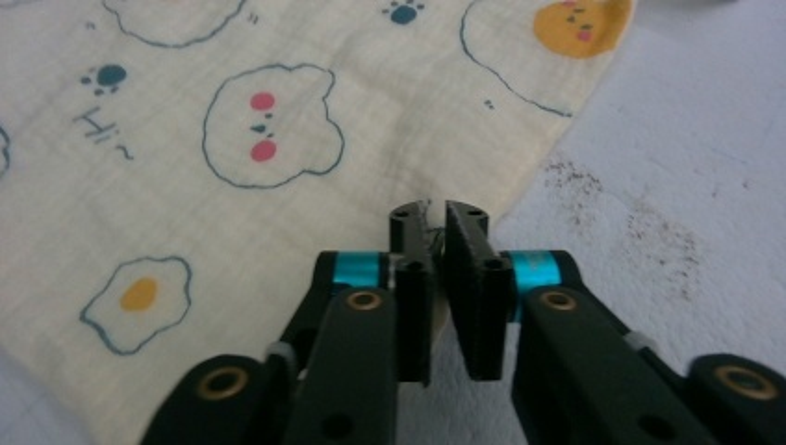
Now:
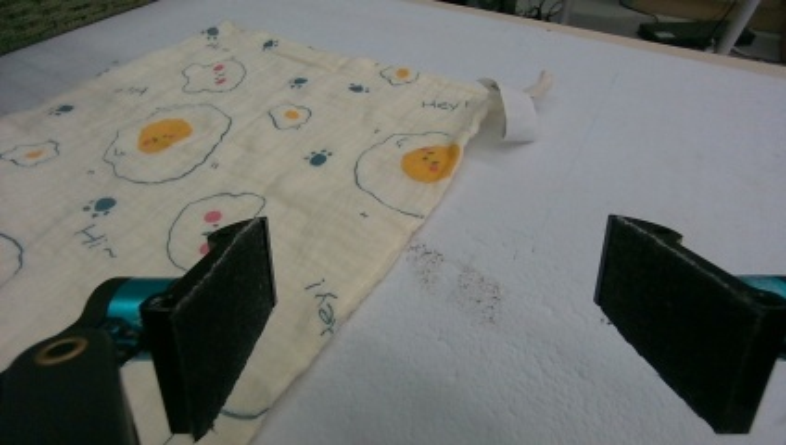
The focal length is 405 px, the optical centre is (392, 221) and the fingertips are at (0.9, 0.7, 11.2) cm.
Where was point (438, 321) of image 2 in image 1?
[599, 289]
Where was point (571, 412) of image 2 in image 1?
out of view
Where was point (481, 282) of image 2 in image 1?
[664, 231]
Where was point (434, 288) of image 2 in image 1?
[590, 234]
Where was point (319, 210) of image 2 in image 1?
[419, 93]
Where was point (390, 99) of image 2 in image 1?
out of view
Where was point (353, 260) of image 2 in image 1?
[474, 175]
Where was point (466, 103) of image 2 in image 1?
out of view
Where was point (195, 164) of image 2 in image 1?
[227, 15]
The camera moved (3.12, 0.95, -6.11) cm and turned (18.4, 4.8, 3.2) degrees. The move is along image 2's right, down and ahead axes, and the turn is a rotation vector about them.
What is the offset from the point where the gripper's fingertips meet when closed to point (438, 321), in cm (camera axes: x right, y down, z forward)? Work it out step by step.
In image 1: (599, 289)
Lens distortion: small
With the camera's turn undone = (599, 289) rotated by (-18.4, -4.8, -3.2) degrees = (585, 417)
Disparity in x = 585 - 438 = 147 px
Pixels from centre = 585 - 392 = 193 px
Depth = (focal length × move right - pixels from centre × move ahead) / disparity = (405 × 3.12 - 193 × (-6.11)) / 147 = (1263.6 - (-1179.23)) / 147 = 2442.83 / 147 = 16.6 cm
Right of the camera = (x - centre x) × depth / focal length = (438 - 392) × 16.6 / 405 = 1.9 cm
Down from the camera = (y - centre y) × depth / focal length = (321 - 221) × 16.6 / 405 = 4.1 cm
Offset = (right, down, depth) - fingertips = (1.9, 4.1, 16.6) - (0.9, 0.7, 11.2) = (1.0, 3.4, 5.4) cm
Between the fingers? no
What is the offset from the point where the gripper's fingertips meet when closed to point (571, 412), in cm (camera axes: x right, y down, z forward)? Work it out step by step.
In image 1: out of view, so can't triangulate
Depth by eye ≈ 13.8 cm
Right of the camera = (x - centre x) × depth / focal length = (571 - 392) × 13.8 / 405 = 6.1 cm
Down from the camera = (y - centre y) × depth / focal length = (412 - 221) × 13.8 / 405 = 6.5 cm
Offset = (right, down, depth) - fingertips = (6.1, 6.5, 13.8) - (0.9, 0.7, 11.2) = (5.2, 5.8, 2.6) cm
Between the fingers? no
